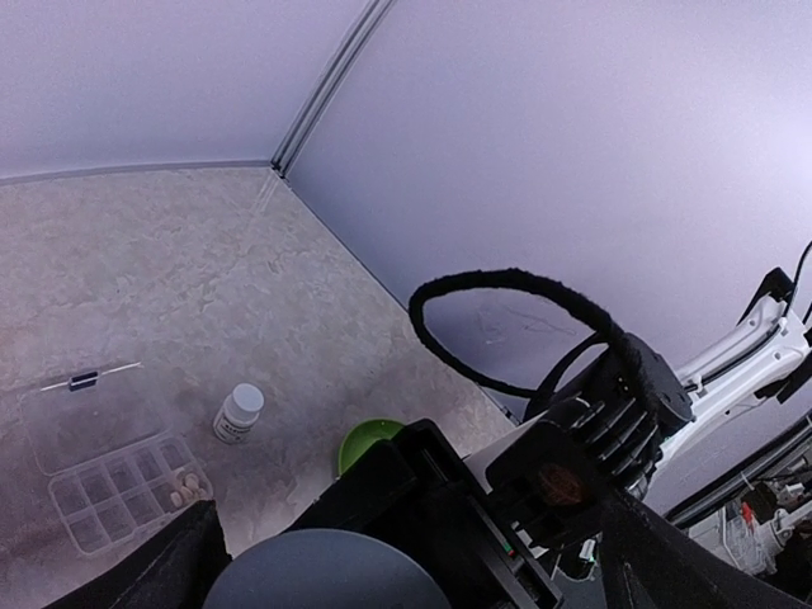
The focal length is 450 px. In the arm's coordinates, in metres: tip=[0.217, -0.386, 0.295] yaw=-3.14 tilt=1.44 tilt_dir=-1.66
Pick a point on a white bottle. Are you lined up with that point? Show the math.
White bottle: at (237, 415)
Where the gripper would land, going straight down: below the image
Gap right in the image ≈ -0.016 m
Gap up in the image ≈ 0.191 m
Image right, in the arm's axes = (cos(yaw), sin(yaw)) = (cos(-3.14), sin(-3.14)) = (-1.000, -0.002)
Image up, in the arm's axes = (-sin(yaw), cos(yaw)) = (0.002, -1.000)
Move = gap right · image right + gap up · image up = -0.016 · (-1.000, -0.002) + 0.191 · (0.002, -1.000) = (0.016, -0.191) m
Target = tip + move = (0.217, -0.386) + (0.016, -0.191) = (0.233, -0.577) m
Distance to move = √(0.016² + (-0.191)²) = 0.192 m
Lined up (within 0.02 m)? 0.192 ≥ 0.02, so no
